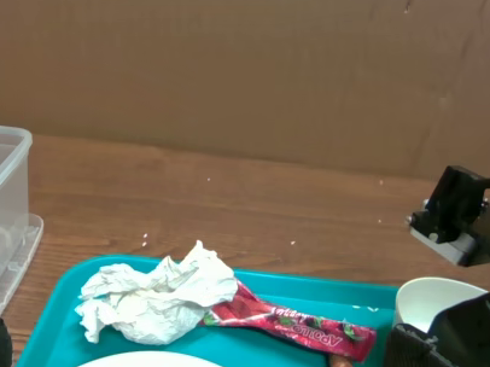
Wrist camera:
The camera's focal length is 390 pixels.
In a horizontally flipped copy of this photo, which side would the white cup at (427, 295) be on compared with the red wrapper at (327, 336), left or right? left
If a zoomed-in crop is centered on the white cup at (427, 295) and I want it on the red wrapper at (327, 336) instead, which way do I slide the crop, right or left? left
